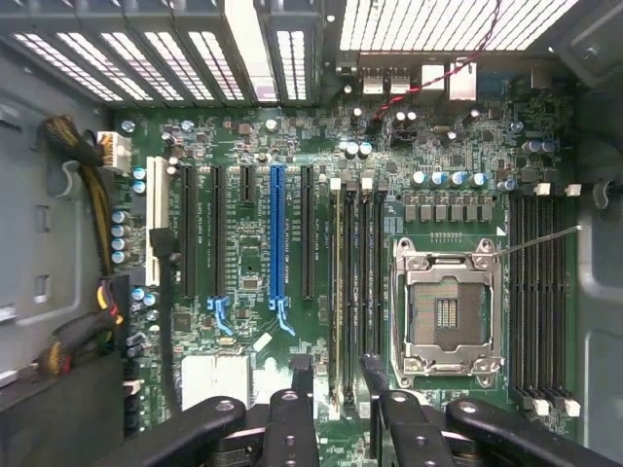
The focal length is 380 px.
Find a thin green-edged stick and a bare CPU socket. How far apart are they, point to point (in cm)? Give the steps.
Thin green-edged stick: at (339, 291), depth ≈ 26.3 cm
Bare CPU socket: at (445, 311), depth ≈ 26.2 cm
Gap across the image ≈ 7.4 cm
Depth gap = 26.3 - 26.2 = 0.1 cm
Straight-line distance = √(gap across the image² + depth gap²) = √(7.4² + 0.1²) = 7.4 cm
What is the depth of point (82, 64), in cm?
20.3
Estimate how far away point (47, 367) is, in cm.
19.7
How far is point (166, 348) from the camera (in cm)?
26.0
